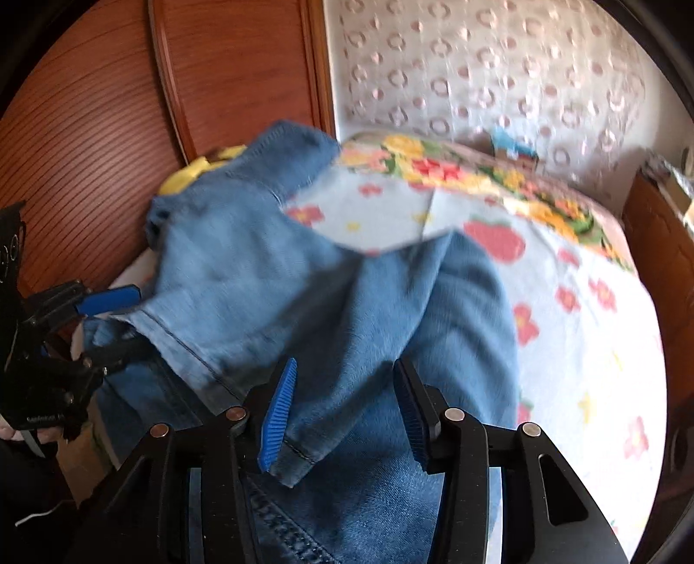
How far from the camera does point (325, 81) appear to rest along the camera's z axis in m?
0.964

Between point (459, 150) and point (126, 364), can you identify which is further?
point (459, 150)

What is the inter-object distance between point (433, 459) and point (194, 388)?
0.355 ft

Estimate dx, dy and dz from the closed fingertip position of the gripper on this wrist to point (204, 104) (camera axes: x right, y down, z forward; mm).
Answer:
(-395, -605, 443)

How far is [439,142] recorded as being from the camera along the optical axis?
124.1 cm

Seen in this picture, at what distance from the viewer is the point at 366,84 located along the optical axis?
1.641 meters

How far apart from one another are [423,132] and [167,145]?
1825mm

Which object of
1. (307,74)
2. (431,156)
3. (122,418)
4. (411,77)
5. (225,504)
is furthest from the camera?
(411,77)

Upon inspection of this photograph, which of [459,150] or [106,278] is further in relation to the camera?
[459,150]

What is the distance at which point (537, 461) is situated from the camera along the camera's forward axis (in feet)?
0.169

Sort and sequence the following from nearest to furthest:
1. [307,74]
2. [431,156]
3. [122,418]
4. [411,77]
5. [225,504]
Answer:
[225,504], [122,418], [307,74], [431,156], [411,77]

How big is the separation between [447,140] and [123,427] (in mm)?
2206

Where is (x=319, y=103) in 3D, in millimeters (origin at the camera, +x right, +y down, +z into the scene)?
(-102, -891, 1009)

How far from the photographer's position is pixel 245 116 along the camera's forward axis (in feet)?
2.370

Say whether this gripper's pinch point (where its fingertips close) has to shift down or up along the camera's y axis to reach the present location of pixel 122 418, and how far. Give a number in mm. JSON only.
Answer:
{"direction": "down", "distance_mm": 30}

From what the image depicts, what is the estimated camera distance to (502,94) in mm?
1208

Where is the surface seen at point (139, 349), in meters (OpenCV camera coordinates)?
(-0.117, 0.027, 0.128)

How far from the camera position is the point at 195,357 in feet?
0.392

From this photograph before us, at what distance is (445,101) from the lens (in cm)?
146.3

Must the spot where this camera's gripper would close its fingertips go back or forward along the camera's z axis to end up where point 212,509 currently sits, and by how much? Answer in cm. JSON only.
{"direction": "back", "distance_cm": 8.7}

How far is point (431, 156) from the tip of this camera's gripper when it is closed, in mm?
1292

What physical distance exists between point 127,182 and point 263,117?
21.20 inches

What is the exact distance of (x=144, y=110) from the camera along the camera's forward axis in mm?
429

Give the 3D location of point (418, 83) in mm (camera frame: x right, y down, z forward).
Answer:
(546, -1553, 1457)

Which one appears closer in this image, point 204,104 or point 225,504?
point 225,504

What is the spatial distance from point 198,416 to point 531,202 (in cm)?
122.8
